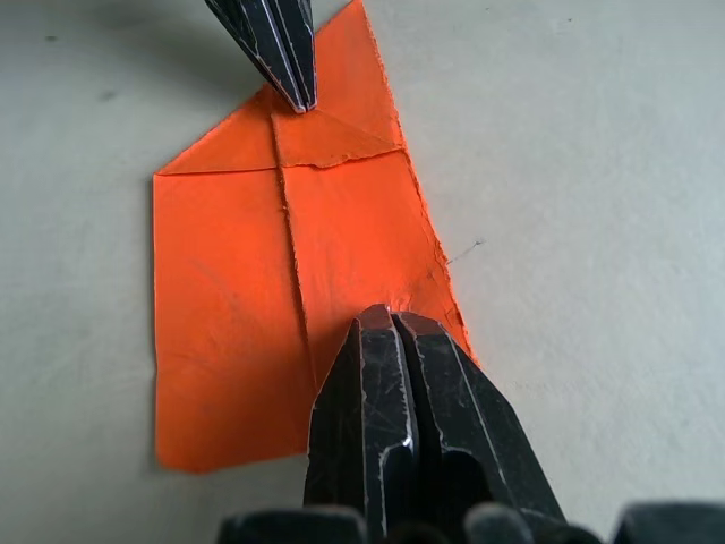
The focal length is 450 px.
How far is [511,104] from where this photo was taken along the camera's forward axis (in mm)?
141

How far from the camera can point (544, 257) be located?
0.119 m

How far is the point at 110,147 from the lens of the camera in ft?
0.421

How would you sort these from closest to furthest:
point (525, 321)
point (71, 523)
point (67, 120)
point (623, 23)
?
point (71, 523)
point (525, 321)
point (67, 120)
point (623, 23)

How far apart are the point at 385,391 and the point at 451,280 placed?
0.180 ft

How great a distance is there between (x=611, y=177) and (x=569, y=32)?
0.200 feet

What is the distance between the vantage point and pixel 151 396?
0.100m

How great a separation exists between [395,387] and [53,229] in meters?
0.104

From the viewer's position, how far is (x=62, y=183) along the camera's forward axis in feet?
0.402

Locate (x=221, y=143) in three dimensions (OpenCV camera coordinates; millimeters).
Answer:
(-42, -37, 131)

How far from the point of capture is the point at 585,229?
123mm

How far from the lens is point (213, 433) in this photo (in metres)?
0.096

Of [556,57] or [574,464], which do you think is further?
[556,57]

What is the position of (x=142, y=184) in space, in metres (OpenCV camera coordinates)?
(-0.062, -0.024, 0.124)

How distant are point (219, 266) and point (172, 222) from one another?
0.064ft

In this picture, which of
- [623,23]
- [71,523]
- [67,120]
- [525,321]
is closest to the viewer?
[71,523]

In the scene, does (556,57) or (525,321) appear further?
(556,57)

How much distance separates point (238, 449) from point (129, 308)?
4.4 cm

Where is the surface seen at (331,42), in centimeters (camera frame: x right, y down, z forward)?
(-1.1, -7.8, 15.1)

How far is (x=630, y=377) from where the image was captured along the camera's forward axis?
0.105m

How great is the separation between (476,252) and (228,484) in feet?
0.266

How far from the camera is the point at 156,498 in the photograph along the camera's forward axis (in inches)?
3.55

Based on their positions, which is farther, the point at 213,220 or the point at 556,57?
the point at 556,57
